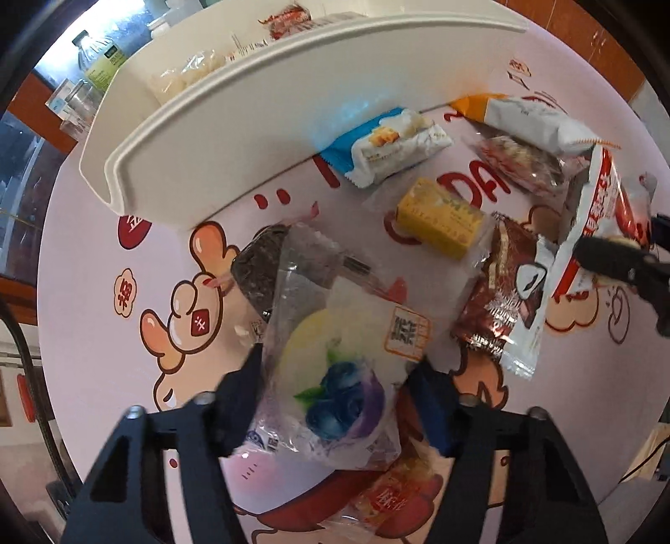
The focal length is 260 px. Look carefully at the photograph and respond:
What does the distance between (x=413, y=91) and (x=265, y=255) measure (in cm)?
13.5

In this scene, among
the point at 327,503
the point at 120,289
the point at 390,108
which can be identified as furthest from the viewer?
the point at 120,289

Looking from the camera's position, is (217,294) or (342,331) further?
(217,294)

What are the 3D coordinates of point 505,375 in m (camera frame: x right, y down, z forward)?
(0.095, 0.051, 0.113)

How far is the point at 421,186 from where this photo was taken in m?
0.120

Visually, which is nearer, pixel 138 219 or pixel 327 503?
pixel 327 503

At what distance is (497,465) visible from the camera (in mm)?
101

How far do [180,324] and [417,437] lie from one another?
0.156 meters

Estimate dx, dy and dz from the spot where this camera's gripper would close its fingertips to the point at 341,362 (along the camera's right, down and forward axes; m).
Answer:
(0.003, -0.007, -0.044)

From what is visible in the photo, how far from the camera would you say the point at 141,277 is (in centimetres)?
15.6

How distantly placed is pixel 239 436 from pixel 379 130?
0.496ft

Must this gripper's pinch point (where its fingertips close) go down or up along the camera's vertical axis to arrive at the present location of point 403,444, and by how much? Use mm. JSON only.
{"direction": "down", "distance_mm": 50}

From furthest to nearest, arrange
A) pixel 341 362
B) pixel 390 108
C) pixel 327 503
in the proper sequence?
pixel 390 108 → pixel 327 503 → pixel 341 362

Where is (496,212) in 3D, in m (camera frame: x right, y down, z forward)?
(0.099, -0.043, 0.130)

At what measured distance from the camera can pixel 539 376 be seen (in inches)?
4.27

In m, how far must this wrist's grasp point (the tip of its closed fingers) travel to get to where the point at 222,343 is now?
0.064

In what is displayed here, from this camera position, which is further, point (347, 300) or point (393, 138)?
point (393, 138)

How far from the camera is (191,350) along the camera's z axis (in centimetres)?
13.9

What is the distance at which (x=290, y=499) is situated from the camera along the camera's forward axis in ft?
0.371

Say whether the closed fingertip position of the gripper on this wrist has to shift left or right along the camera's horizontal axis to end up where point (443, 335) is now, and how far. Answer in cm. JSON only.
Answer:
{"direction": "right", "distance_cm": 5.7}

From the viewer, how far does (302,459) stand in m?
0.118

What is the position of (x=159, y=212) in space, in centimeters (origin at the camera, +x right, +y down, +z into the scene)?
(-9.8, -4.0, 11.7)

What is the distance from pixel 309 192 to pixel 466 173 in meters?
0.101

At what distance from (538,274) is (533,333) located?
30 millimetres

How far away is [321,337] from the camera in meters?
0.090

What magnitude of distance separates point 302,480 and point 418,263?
140 mm

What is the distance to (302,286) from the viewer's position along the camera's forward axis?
0.100 metres
